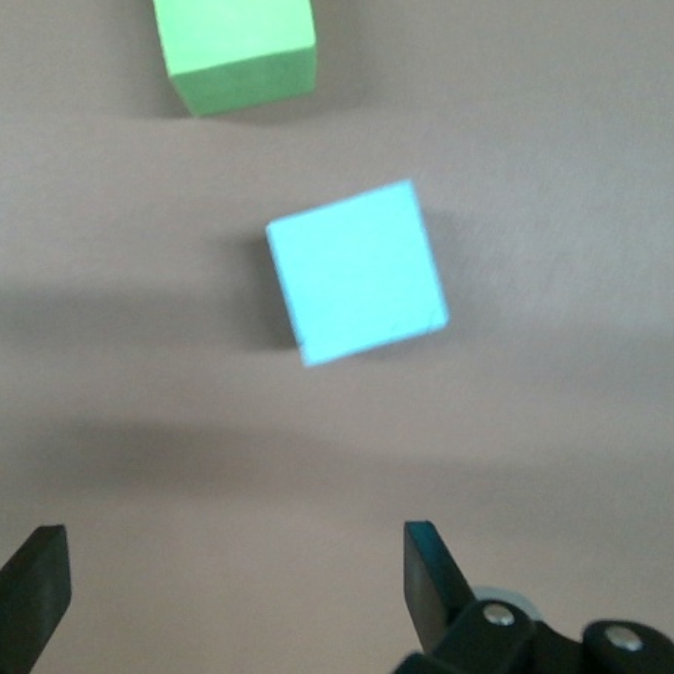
Sweeping a sheet leftward across the whole view, which ends up covered first: the green block located at [234, 25] or the blue block located at [355, 268]?
=> the blue block
If the image were flipped top to bottom before planning, on which side, left or right, would the green block located at [234, 25] appear?
=> left
If a horizontal line swept up the image from its bottom edge, which would it touch first, the blue block located at [355, 268] or the green block located at [234, 25]?
=> the blue block
